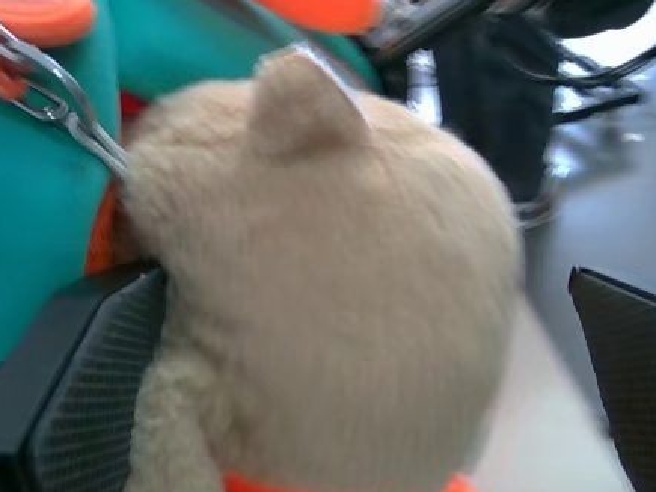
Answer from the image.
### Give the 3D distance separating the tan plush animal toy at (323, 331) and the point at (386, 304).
0.011 m

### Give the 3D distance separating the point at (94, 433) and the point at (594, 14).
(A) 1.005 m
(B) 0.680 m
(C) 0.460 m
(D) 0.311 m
D

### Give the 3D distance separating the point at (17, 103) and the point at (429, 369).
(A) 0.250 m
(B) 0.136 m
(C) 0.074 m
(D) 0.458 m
C

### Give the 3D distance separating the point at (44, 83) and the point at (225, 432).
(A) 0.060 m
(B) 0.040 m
A

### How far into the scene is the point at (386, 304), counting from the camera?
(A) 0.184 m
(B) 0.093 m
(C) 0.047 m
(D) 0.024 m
B

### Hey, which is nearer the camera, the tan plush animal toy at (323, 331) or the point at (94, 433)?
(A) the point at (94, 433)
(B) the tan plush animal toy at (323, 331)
A

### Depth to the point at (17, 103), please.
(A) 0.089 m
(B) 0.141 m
A

